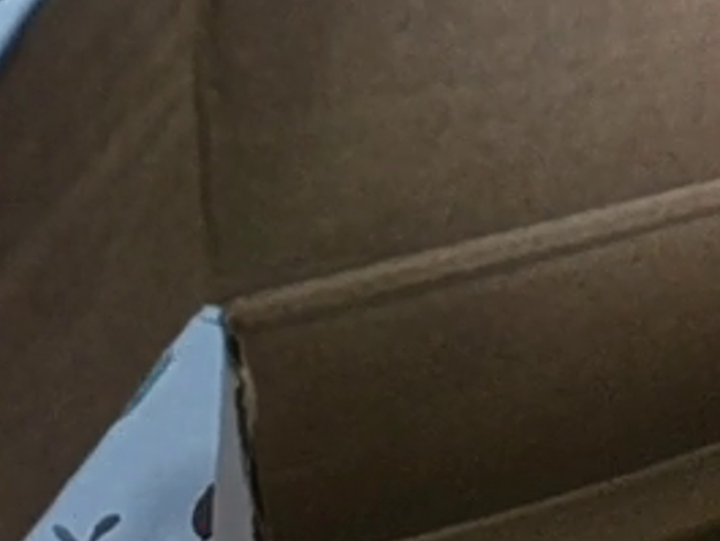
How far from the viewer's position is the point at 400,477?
0.13m

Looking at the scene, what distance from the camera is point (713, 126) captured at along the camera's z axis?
0.09 meters

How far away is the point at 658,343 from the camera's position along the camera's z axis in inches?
4.87

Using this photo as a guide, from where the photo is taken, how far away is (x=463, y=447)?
5.10 inches

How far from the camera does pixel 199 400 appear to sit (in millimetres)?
189

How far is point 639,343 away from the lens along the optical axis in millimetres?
121

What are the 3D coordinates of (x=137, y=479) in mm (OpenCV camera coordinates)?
(-45, 43, 183)

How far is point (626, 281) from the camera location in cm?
10.9

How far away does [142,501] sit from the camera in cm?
18.2

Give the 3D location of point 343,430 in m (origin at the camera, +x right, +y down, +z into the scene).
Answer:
(-0.002, 0.020, 0.117)

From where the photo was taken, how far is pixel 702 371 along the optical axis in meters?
0.14

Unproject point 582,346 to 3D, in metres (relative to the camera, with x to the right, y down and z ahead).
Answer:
(0.029, 0.010, 0.117)
